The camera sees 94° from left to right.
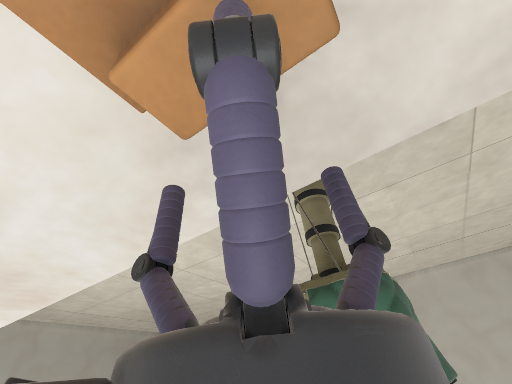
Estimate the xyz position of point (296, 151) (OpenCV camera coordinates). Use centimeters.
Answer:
(5.5, -5.5, 32.8)

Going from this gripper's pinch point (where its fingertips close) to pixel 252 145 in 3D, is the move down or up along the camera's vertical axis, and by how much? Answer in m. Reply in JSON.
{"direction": "down", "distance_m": 0.017}

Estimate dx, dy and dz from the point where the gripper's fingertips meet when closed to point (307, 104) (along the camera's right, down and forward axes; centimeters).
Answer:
(6.3, -7.5, 14.3)

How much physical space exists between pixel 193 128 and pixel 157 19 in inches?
2.02

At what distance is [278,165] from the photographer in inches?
1.69

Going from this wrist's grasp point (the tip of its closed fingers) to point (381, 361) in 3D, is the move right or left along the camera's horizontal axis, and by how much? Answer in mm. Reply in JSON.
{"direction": "right", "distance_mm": 24}

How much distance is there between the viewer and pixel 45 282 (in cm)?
58.6

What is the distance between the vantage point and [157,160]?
317 millimetres

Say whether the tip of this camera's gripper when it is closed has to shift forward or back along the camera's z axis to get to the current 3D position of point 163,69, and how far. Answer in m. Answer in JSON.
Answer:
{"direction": "back", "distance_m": 0.021}

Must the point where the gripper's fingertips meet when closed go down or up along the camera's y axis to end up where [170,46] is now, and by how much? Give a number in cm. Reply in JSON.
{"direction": "up", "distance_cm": 3.7}

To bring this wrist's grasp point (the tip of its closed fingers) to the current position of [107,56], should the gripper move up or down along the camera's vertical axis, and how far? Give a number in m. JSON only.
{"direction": "up", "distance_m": 0.046}

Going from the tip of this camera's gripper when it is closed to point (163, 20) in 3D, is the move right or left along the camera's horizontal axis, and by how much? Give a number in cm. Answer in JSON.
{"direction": "left", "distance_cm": 3.3}

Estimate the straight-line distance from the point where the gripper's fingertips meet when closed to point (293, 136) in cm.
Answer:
19.0

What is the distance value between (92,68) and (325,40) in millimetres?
121

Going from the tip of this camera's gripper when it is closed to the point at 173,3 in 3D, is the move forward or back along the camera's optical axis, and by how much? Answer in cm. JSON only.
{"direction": "back", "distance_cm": 3.5}

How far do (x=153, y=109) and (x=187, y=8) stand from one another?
0.05m

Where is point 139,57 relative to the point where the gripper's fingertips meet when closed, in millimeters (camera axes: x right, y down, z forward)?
(-47, -34, -26)

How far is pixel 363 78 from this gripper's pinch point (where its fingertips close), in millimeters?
197

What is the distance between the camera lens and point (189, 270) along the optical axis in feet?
9.67

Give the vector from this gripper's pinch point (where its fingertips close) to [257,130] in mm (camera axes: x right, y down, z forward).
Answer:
(4, 15, -90)
